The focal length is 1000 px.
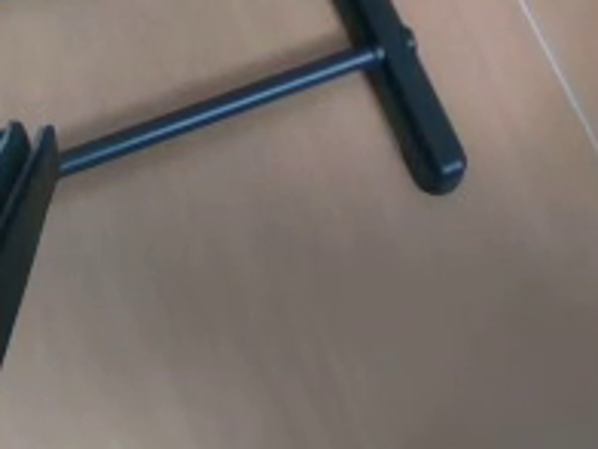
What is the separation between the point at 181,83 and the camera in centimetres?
82.4

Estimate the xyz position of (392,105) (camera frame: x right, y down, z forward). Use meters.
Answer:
(0.077, -0.099, 0.814)

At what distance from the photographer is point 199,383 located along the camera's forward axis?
0.76 m

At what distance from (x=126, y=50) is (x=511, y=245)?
0.35m

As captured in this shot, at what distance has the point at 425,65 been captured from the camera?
84.1cm

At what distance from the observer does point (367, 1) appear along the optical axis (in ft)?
2.67

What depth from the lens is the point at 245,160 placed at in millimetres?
810

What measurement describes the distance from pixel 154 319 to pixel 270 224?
0.12 meters

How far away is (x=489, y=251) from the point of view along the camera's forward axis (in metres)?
0.80

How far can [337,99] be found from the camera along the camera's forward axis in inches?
32.59

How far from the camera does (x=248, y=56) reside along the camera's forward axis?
83.3cm

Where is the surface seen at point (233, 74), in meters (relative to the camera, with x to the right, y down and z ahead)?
(-0.053, -0.125, 0.829)

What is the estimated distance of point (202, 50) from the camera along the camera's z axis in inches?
32.76

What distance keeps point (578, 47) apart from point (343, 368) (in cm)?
34.5

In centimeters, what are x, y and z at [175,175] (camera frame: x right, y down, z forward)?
(-9.8, -4.1, 80.4)

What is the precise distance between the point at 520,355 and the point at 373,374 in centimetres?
11.7
